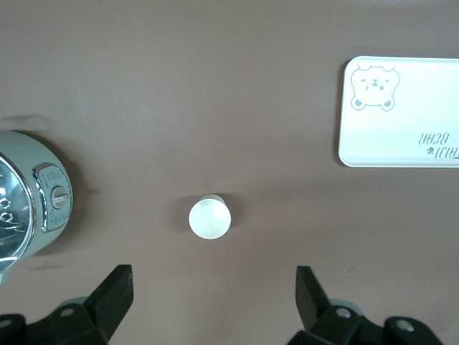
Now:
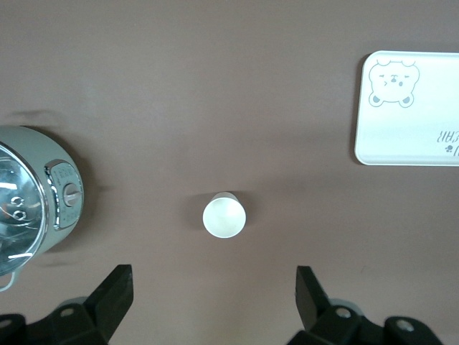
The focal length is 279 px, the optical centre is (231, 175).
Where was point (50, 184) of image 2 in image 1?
[38, 187]
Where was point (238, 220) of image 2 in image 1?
[223, 221]
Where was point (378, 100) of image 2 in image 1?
[360, 103]
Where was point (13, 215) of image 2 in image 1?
[1, 217]
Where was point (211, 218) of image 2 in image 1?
[197, 220]
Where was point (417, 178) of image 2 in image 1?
[400, 179]
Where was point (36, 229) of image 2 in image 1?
[24, 232]
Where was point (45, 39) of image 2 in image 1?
[35, 46]
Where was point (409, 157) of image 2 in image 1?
[391, 158]
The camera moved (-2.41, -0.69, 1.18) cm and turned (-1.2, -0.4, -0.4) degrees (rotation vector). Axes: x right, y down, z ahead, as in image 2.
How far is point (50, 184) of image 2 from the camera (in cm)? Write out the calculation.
Same point in image 1: (38, 187)
Lens distortion: small
Without the rotation = (38, 187) rotated by (1.2, 0.4, 0.4) degrees = (41, 180)
Shift in x = 41 − 50 = -9 px, too small to triangulate
Depth ≈ 44.4 cm
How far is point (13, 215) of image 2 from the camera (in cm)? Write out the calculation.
Same point in image 1: (1, 217)
Lens distortion: small
Without the rotation = (1, 217) rotated by (1.2, 0.4, 0.4) degrees = (5, 209)
Shift in x = 5 − 13 = -8 px, too small to triangulate
Depth ≈ 48.6 cm
